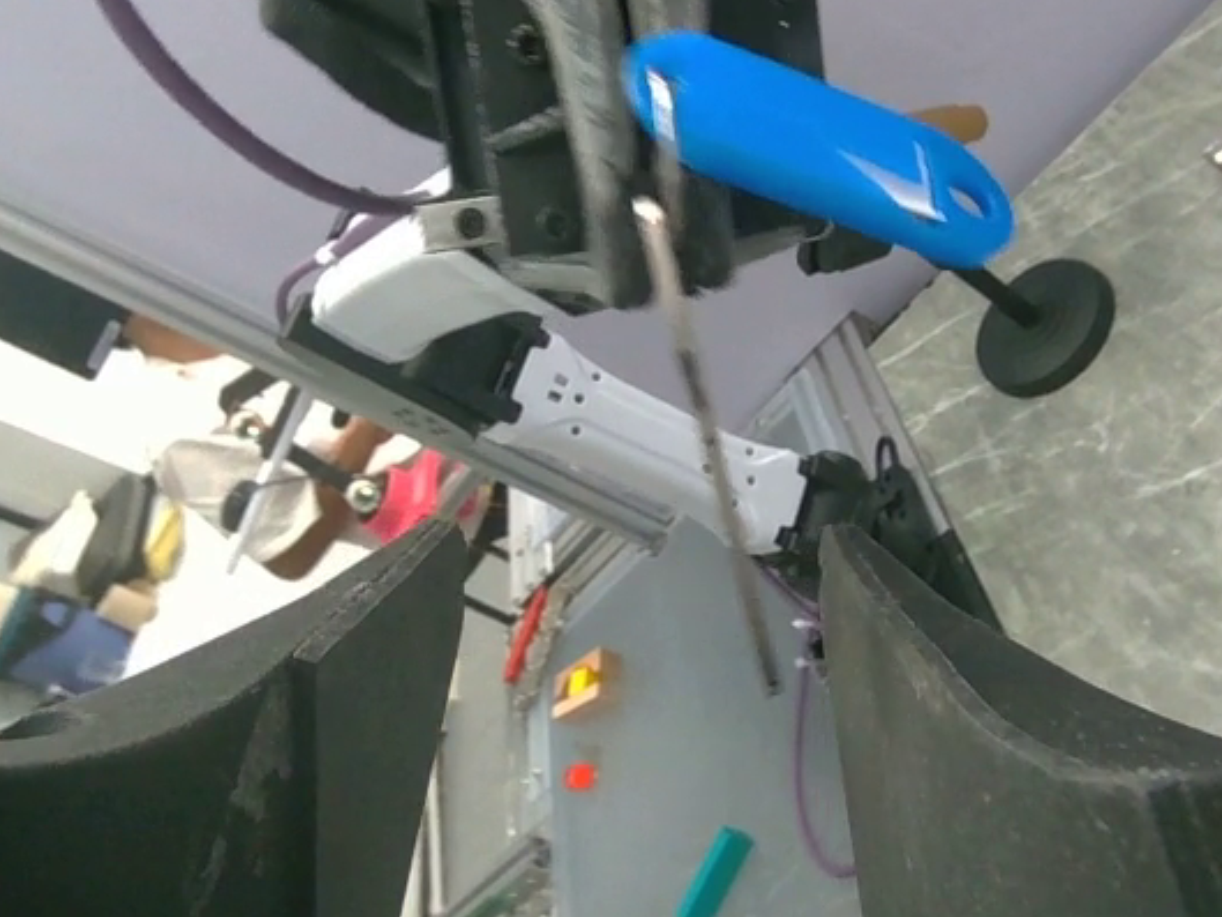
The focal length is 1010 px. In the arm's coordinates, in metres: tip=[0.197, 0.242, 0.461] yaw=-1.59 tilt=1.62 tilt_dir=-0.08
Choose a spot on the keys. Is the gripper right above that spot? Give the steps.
Keys: at (811, 146)
Spot straight below the gripper: right of the image
Offset right in the image ≈ 0.066 m (measured in the arm's xy plane; from this camera angle, the point appears left of the landing spot)
Offset up in the image ≈ -0.008 m
Image right, in the arm's axes = (cos(yaw), sin(yaw)) = (cos(-1.59), sin(-1.59)) = (-0.019, -1.000)
Image up, in the arm's axes = (-sin(yaw), cos(yaw)) = (1.000, -0.019)
Move = offset right × image right + offset up × image up = 0.066 × (-0.019, -1.000) + (-0.008) × (1.000, -0.019) = (-0.009, -0.066) m
New position = tip + move = (0.197, 0.242) + (-0.009, -0.066) = (0.188, 0.176) m
Length of the move = √((-0.009)² + (-0.066)²) = 0.067 m
Lined up (within 0.02 m)? 0.067 ≥ 0.02, so no
